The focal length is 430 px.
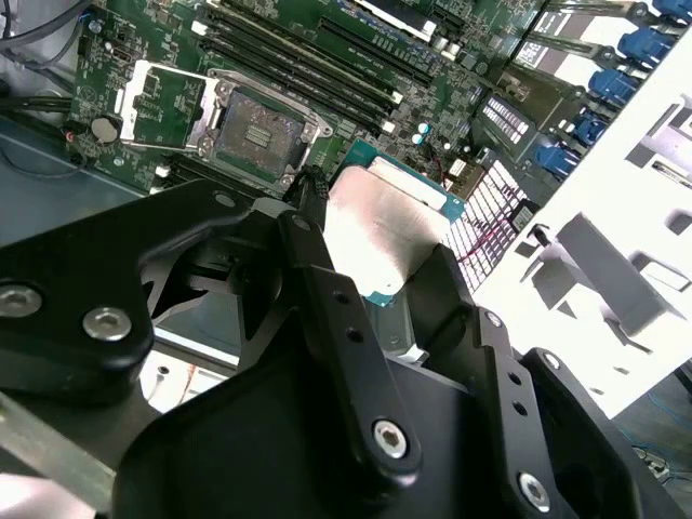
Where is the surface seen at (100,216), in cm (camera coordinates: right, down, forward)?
(-4.8, -0.8, 8.4)

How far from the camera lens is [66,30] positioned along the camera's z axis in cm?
32.0

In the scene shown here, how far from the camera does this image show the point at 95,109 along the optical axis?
0.338m

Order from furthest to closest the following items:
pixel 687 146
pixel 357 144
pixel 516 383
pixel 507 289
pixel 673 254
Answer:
1. pixel 673 254
2. pixel 687 146
3. pixel 507 289
4. pixel 357 144
5. pixel 516 383

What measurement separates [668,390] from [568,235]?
5.508ft

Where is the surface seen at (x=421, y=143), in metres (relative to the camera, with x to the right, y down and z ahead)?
(0.061, -0.089, 0.339)

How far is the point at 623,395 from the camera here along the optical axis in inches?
20.17

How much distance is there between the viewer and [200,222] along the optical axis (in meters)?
0.097

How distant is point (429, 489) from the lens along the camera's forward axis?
0.067 metres

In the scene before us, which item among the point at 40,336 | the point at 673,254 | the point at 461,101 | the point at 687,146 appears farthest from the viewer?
the point at 673,254

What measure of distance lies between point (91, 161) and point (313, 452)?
1.238 ft

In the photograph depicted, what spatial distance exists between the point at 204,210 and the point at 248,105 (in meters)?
0.254

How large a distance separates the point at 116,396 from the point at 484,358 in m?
0.077

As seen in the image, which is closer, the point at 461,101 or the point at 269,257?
the point at 269,257

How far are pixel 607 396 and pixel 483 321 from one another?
1.665ft

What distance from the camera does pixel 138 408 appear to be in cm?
6.6

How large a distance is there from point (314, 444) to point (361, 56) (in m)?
0.300

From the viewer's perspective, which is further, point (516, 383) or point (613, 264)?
point (613, 264)

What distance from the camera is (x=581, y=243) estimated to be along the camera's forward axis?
369 mm

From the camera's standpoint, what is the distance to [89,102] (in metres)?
0.334

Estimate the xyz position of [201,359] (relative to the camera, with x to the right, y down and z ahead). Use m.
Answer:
(-0.089, 0.064, 0.265)

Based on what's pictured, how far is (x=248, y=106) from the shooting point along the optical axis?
0.329 m

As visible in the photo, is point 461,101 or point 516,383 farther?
point 461,101
